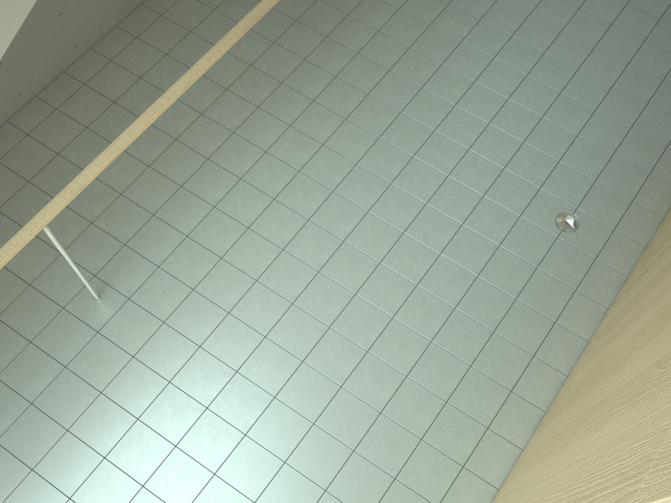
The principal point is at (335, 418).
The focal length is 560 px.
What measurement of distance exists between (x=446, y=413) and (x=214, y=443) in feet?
5.10

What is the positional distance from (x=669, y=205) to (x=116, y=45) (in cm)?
470

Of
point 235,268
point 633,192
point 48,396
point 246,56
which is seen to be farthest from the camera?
point 246,56

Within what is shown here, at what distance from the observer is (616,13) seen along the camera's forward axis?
16.3 feet

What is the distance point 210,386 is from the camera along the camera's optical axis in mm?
3768

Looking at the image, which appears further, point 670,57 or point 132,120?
point 670,57

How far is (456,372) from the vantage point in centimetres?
384

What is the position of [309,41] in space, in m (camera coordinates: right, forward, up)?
(-0.22, 4.77, 3.22)

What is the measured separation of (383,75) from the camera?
15.3 feet

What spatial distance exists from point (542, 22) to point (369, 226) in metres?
2.67

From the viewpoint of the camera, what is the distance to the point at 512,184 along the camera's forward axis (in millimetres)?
4348

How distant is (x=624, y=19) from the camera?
4932 millimetres

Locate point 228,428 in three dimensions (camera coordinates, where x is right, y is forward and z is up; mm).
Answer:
(-708, 3680, -66)

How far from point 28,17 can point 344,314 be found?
3234 mm

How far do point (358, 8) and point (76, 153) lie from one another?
276cm

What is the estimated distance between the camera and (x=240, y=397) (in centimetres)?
375

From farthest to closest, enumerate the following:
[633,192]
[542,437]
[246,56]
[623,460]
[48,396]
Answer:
[246,56], [633,192], [48,396], [542,437], [623,460]

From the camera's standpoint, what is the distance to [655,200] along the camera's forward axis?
14.2 feet

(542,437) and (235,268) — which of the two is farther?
(235,268)

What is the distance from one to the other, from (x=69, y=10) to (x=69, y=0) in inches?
2.4

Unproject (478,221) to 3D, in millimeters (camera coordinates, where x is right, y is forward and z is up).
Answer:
(1084, 4232, 1494)

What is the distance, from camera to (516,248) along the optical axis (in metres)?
4.17

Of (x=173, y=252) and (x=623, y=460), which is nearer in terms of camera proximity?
(x=623, y=460)
